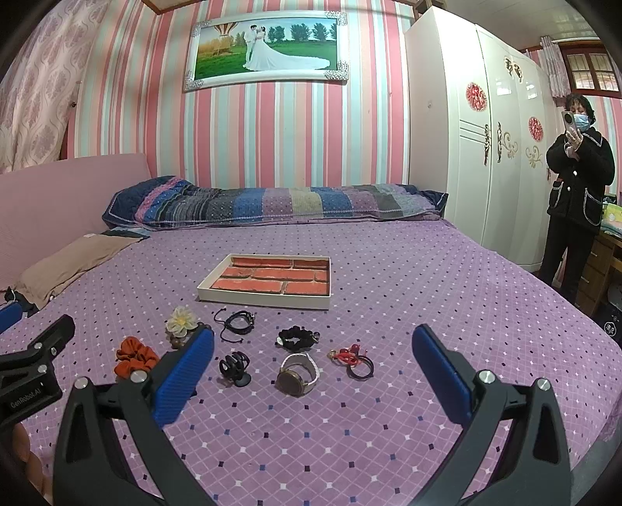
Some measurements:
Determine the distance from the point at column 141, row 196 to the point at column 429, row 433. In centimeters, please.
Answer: About 183.8 cm.
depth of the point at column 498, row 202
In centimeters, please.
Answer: About 137.0 cm.
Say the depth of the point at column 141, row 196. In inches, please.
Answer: About 51.6 in.
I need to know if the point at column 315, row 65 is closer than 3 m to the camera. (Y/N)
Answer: Y.
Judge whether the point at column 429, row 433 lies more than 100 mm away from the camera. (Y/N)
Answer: Y.
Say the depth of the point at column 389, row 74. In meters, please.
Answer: About 1.546 m.
